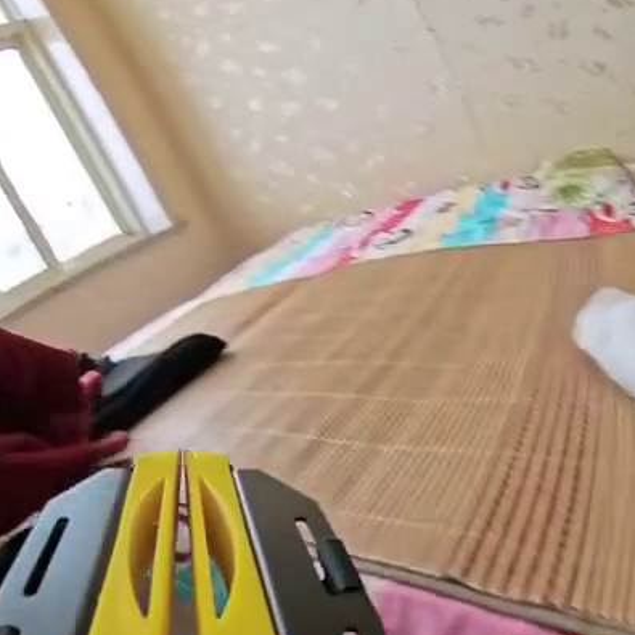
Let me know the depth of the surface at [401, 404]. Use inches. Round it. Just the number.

23

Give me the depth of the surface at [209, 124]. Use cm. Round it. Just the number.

238

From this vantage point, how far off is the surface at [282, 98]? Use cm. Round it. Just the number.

214

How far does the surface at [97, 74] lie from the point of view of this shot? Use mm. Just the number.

2209

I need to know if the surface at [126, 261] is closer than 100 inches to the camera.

Yes

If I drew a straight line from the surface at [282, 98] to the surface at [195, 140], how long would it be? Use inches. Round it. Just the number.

24

